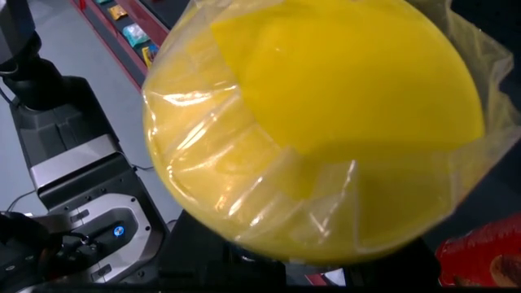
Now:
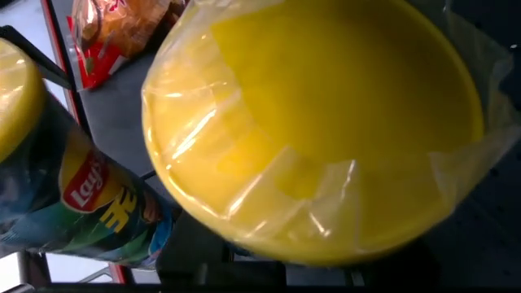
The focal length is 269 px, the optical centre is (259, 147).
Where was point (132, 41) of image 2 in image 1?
out of view
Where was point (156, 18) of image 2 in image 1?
out of view
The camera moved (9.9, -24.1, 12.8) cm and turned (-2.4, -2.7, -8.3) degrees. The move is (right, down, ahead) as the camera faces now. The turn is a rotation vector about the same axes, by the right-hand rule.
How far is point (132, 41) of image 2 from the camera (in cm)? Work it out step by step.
In image 1: out of view, so can't triangulate
Depth by eye ≈ 36.5 cm
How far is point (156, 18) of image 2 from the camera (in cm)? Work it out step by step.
In image 1: out of view, so can't triangulate
Depth by eye ≈ 34.8 cm
